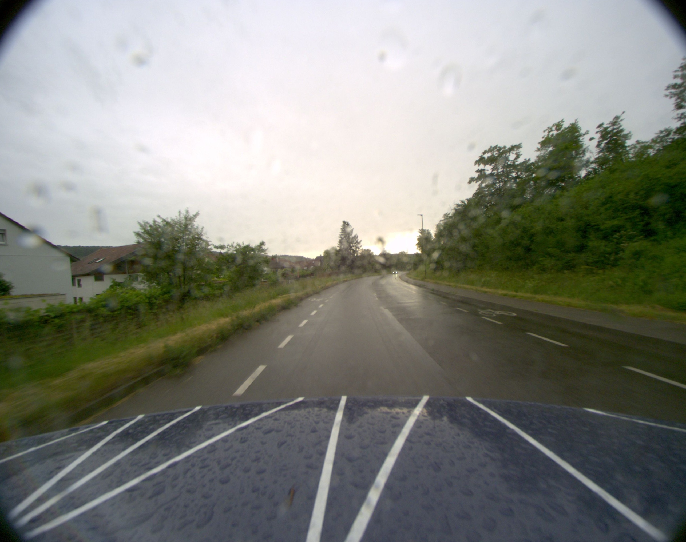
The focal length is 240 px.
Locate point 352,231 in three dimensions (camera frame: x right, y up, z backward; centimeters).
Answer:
(277, 1177, -7282)

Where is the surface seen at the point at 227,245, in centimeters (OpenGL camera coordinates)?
(-727, 160, -1536)

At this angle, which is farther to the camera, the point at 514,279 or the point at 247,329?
the point at 514,279

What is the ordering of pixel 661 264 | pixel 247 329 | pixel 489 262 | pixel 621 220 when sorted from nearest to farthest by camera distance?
pixel 247 329 → pixel 661 264 → pixel 621 220 → pixel 489 262

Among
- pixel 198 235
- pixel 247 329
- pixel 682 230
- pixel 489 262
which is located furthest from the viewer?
pixel 489 262

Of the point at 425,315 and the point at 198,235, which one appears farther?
the point at 198,235

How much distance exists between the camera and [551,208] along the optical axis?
47.4ft

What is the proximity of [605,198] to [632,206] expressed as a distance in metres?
1.77

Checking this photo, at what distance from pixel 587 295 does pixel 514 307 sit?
2.59m

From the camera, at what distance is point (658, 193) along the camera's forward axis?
9.44 m

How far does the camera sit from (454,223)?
29.6 m

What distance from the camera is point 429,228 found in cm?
5673

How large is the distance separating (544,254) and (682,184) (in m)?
4.75

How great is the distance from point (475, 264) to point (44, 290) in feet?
113

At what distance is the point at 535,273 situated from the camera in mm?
13016

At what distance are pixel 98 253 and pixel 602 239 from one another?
212ft

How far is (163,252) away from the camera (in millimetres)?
12668

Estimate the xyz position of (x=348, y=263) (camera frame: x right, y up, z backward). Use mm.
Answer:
(1526, 2066, -67171)

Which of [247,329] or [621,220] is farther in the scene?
[621,220]

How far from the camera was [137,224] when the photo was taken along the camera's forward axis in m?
13.1

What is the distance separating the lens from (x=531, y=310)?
317 inches

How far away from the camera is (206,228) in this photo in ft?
53.4

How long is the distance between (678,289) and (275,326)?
1164 cm
